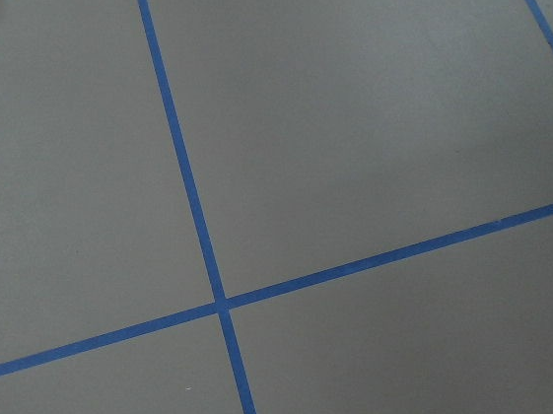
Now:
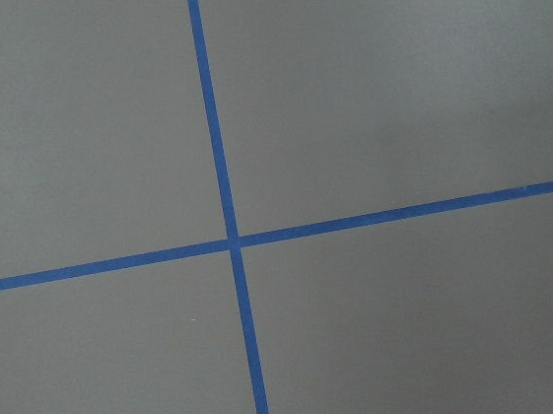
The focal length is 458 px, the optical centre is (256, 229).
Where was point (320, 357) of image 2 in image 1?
[320, 413]
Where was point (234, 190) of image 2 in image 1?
[217, 253]
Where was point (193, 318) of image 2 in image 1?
[188, 387]
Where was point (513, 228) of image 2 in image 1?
[493, 261]
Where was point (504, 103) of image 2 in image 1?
[467, 142]
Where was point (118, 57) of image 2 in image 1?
[94, 136]
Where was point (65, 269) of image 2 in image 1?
[55, 350]
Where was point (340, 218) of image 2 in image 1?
[324, 269]
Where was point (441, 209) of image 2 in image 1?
[421, 250]
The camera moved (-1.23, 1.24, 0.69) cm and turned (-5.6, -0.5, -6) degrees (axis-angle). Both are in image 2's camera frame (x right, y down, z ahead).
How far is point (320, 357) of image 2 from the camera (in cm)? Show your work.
Match in image 1: (320, 413)
Lens distortion: small
With the camera's turn undone = (320, 413) rotated by (5.6, 0.5, 6) degrees = (305, 369)
Disparity in x = 305 − 320 = -15 px
Pixels from centre = 305 − 256 = 49 px
Depth = (focal length × move right − pixels from centre × move ahead) ÷ disparity = (458 × (-1.23) − 49 × 0.69) ÷ (-15) = (-563.34 − 33.81) ÷ (-15) = -597.15 ÷ (-15) = 39.8 cm
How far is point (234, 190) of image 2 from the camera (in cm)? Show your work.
Match in image 1: (217, 253)
Lens distortion: small
With the camera's turn undone = (217, 253) rotated by (5.6, 0.5, 6) degrees = (221, 204)
Disparity in y = 204 − 190 = 14 px
Pixels from centre = 204 − 229 = -25 px
Depth = (focal length × move down − pixels from centre × move ahead) ÷ disparity = (458 × 1.24 − (-25) × 0.69) ÷ 14 = (567.92 − (-17.25)) ÷ 14 = 585.17 ÷ 14 = 41.8 cm
